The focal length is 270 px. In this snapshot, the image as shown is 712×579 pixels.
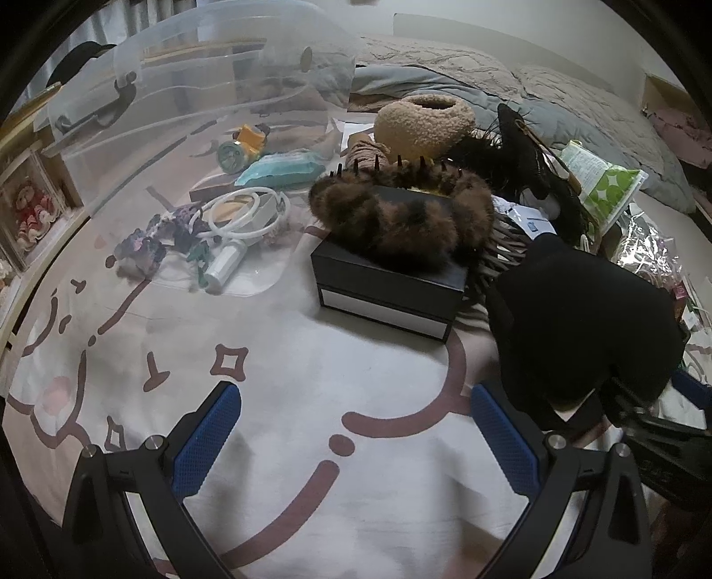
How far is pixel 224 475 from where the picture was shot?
0.112 m

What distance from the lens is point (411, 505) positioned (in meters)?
0.108

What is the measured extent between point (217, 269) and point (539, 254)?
236mm

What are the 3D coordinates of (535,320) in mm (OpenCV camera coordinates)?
(92, 7, 116)

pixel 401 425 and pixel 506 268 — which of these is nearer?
pixel 401 425

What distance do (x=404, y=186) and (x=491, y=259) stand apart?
12.8 cm

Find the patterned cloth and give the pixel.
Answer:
(290, 393)

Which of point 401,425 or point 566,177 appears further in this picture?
point 566,177

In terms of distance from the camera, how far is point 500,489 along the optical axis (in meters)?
0.107

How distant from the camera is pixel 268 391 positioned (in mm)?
149

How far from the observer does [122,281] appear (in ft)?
0.689

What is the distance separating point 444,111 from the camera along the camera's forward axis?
0.866 ft

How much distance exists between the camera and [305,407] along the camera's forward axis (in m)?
0.144

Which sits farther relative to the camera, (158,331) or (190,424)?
(158,331)

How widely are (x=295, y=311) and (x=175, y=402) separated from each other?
105 mm

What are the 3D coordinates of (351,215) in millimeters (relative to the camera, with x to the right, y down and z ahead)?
(-1, -54, 158)

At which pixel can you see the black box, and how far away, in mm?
(388,289), 164 mm

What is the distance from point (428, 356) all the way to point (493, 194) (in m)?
0.206

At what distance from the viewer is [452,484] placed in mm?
113
